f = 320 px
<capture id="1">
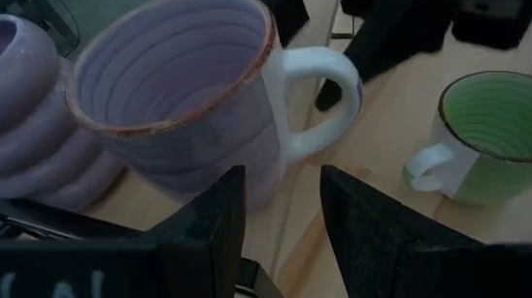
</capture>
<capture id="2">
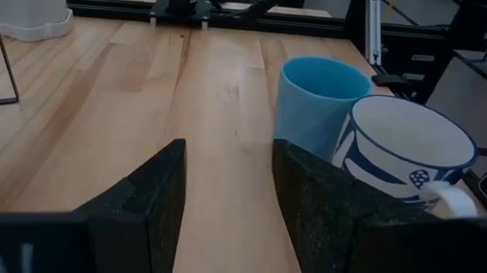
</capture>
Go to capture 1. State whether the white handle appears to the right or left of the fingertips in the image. right
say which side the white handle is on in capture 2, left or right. right
